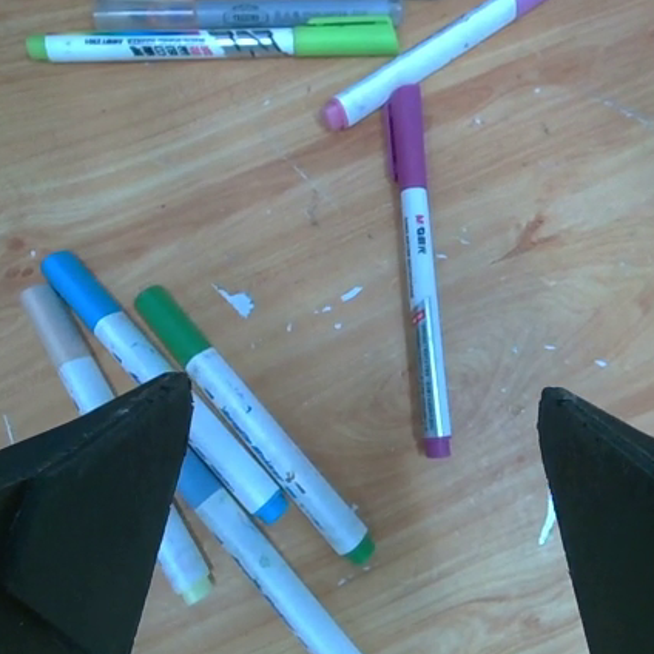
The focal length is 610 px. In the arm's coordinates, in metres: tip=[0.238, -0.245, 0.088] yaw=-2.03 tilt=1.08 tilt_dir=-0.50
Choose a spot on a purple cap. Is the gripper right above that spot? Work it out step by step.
Purple cap: pixel (403, 111)
Where the gripper would land: (349, 412)
Gap right in the image ≈ 0.016 m
Gap up in the image ≈ 0.114 m
Image right, in the arm's axes = (cos(yaw), sin(yaw)) = (cos(-2.03), sin(-2.03)) = (-0.443, -0.896)
Image up, in the arm's axes = (-sin(yaw), cos(yaw)) = (0.896, -0.443)
Move = gap right × image right + gap up × image up = 0.016 × (-0.443, -0.896) + 0.114 × (0.896, -0.443) = (0.095, -0.065) m
Target = tip + move = (0.238, -0.245) + (0.095, -0.065) = (0.333, -0.310) m
Distance to move = √(0.095² + (-0.065)²) = 0.115 m
Lined up (within 0.02 m)? 0.115 ≥ 0.02, so no
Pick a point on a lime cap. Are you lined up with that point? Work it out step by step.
Lime cap: pixel (347, 34)
Where the gripper would land: (349, 412)
Gap right in the image ≈ -0.006 m
Gap up in the image ≈ 0.144 m
Image right, in the arm's axes = (cos(yaw), sin(yaw)) = (cos(-2.03), sin(-2.03)) = (-0.443, -0.896)
Image up, in the arm's axes = (-sin(yaw), cos(yaw)) = (0.896, -0.443)
Move = gap right × image right + gap up × image up = -0.006 × (-0.443, -0.896) + 0.144 × (0.896, -0.443) = (0.132, -0.058) m
Target = tip + move = (0.238, -0.245) + (0.132, -0.058) = (0.370, -0.303) m
Distance to move = √(0.132² + (-0.058)²) = 0.144 m
Lined up (within 0.02 m)? 0.144 ≥ 0.02, so no
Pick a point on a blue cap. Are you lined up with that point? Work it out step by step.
Blue cap: pixel (64, 269)
Where the gripper would land: (349, 412)
Gap right in the image ≈ -0.104 m
Gap up in the image ≈ 0.047 m
Image right, in the arm's axes = (cos(yaw), sin(yaw)) = (cos(-2.03), sin(-2.03)) = (-0.443, -0.896)
Image up, in the arm's axes = (-sin(yaw), cos(yaw)) = (0.896, -0.443)
Move = gap right × image right + gap up × image up = -0.104 × (-0.443, -0.896) + 0.047 × (0.896, -0.443) = (0.088, 0.072) m
Target = tip + move = (0.238, -0.245) + (0.088, 0.072) = (0.326, -0.173) m
Distance to move = √(0.088² + 0.072²) = 0.114 m
Lined up (within 0.02 m)? 0.114 ≥ 0.02, so no
